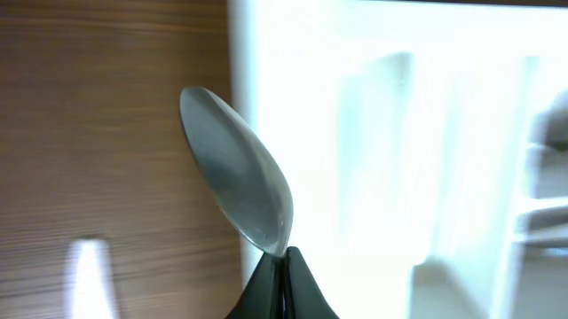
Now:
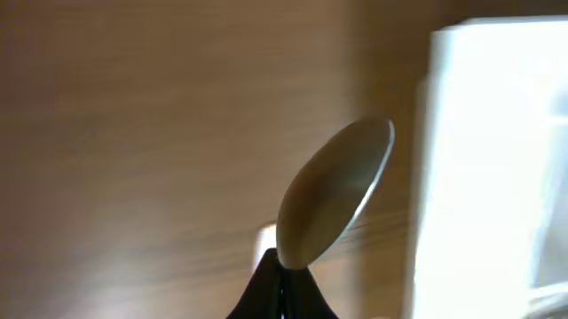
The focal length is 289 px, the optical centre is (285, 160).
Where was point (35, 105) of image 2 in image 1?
out of view
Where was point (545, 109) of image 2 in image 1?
[450, 123]
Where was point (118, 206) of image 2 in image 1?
out of view
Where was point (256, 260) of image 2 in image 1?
[83, 279]
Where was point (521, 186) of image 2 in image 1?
[431, 215]
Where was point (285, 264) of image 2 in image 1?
on the gripper
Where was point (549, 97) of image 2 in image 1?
[453, 109]
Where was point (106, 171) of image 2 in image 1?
out of view
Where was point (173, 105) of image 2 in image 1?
out of view
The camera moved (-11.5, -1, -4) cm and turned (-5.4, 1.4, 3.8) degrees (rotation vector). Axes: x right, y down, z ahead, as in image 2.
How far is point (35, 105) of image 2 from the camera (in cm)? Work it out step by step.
Match in image 1: out of view, so can't triangulate
Estimated depth ~ 17.7 cm
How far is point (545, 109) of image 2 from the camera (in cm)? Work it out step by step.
Match in image 1: (450, 123)
Lens distortion: small
Without the rotation = (450, 123) rotated by (5.4, -1.4, -3.8) degrees = (440, 85)
Parallax in x = 440 - 545 = -105 px
Pixels from centre = 440 - 285 = 155 px
Depth = (focal length * move right - pixels from centre * move ahead) / parallax = (289 * (-11.5) - 155 * (-4)) / (-105) = (-3323.5 - (-620)) / (-105) = -2703.5 / (-105) = 25.7 cm
